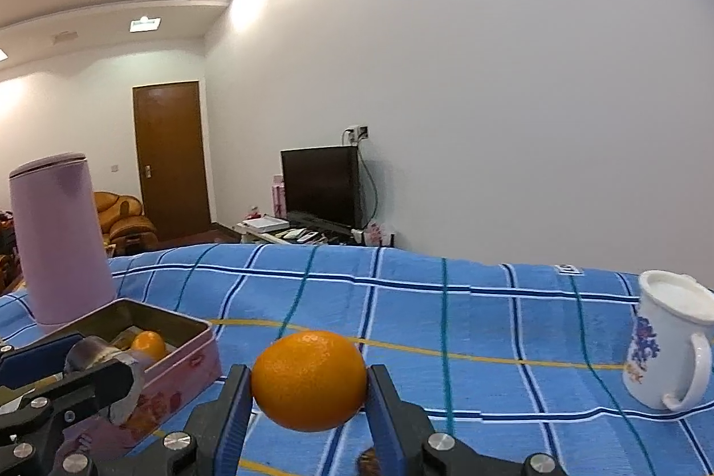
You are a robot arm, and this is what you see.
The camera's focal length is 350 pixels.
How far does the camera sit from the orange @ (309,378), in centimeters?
10.5
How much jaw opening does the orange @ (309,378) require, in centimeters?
3.8
